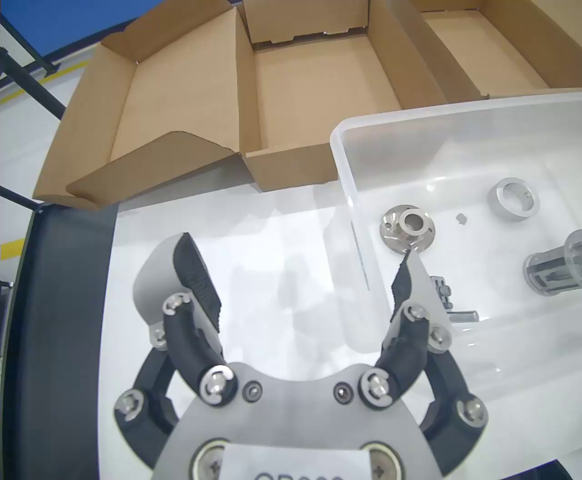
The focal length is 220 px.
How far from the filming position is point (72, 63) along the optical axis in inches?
41.27

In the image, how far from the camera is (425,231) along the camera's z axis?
8.32 inches

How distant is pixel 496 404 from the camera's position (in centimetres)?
17.1

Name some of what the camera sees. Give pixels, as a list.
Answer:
- clear tray [454,109]

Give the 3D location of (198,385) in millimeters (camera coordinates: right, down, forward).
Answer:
(-27, 44, 66)

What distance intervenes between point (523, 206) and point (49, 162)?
547 mm

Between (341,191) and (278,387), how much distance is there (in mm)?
228

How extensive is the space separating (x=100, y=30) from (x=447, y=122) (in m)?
1.766

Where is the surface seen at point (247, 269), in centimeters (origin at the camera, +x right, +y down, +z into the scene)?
(-4.1, 3.0, 23.5)

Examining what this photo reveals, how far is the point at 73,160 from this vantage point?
0.252 m

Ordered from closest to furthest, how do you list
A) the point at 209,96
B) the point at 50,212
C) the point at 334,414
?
the point at 334,414 < the point at 209,96 < the point at 50,212

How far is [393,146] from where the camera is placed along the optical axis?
0.193m

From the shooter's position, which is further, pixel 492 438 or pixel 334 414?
pixel 492 438

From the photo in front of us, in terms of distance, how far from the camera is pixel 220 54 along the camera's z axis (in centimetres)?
27.2

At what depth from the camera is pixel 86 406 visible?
312mm

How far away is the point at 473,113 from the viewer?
0.163 metres

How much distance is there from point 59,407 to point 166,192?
0.403 metres

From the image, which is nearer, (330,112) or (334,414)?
(334,414)
